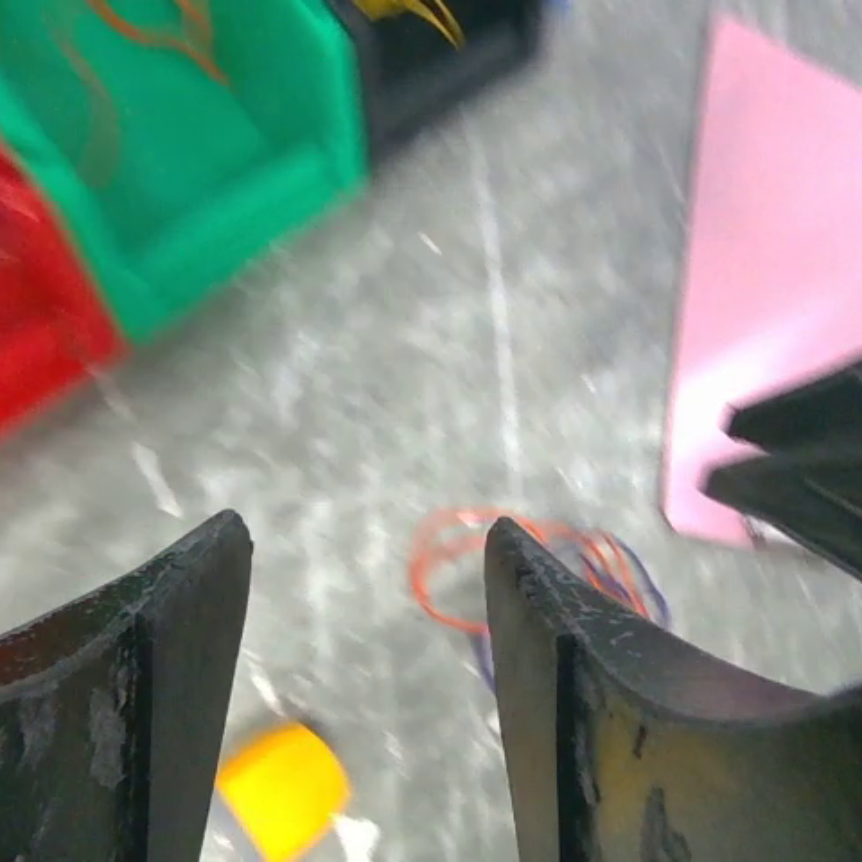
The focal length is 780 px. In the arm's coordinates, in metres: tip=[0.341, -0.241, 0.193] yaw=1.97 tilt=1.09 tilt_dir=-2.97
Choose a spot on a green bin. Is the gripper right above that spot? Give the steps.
Green bin: at (184, 162)
Spot straight below the gripper: (204, 542)
Error right in the image: about -0.018 m
Error up in the image: about 0.157 m
Image right, in the arm's axes = (cos(yaw), sin(yaw)) = (cos(1.97), sin(1.97)) = (-0.389, 0.921)
Image up, in the arm's axes = (-sin(yaw), cos(yaw)) = (-0.921, -0.389)
Move = error right * image right + error up * image up = -0.018 * (-0.389, 0.921) + 0.157 * (-0.921, -0.389) = (-0.138, -0.078) m
Goal = tip + move = (0.341, -0.241) + (-0.138, -0.078) = (0.203, -0.319) m
Distance to move = sqrt((-0.138)^2 + (-0.078)^2) = 0.159 m
Lined up (within 0.02 m)? 0.159 >= 0.02, so no
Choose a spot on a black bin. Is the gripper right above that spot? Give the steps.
Black bin: at (439, 45)
Spot straight below the gripper: (204, 542)
Error right in the image: about 0.093 m
Error up in the image: about 0.232 m
Image right, in the arm's axes = (cos(yaw), sin(yaw)) = (cos(1.97), sin(1.97)) = (-0.389, 0.921)
Image up, in the arm's axes = (-sin(yaw), cos(yaw)) = (-0.921, -0.389)
Move = error right * image right + error up * image up = 0.093 * (-0.389, 0.921) + 0.232 * (-0.921, -0.389) = (-0.250, -0.005) m
Goal = tip + move = (0.341, -0.241) + (-0.250, -0.005) = (0.091, -0.246) m
Distance to move = sqrt((-0.250)^2 + (-0.005)^2) = 0.250 m
Lined up (within 0.02 m)? 0.250 >= 0.02, so no
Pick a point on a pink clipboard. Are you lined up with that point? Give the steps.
Pink clipboard: at (814, 264)
Spot straight below the gripper: (204, 542)
Error right in the image: about 0.357 m
Error up in the image: about 0.174 m
Image right, in the arm's axes = (cos(yaw), sin(yaw)) = (cos(1.97), sin(1.97)) = (-0.389, 0.921)
Image up, in the arm's axes = (-sin(yaw), cos(yaw)) = (-0.921, -0.389)
Move = error right * image right + error up * image up = 0.357 * (-0.389, 0.921) + 0.174 * (-0.921, -0.389) = (-0.299, 0.261) m
Goal = tip + move = (0.341, -0.241) + (-0.299, 0.261) = (0.042, 0.020) m
Distance to move = sqrt((-0.299)^2 + 0.261^2) = 0.397 m
Lined up (within 0.02 m)? 0.397 >= 0.02, so no
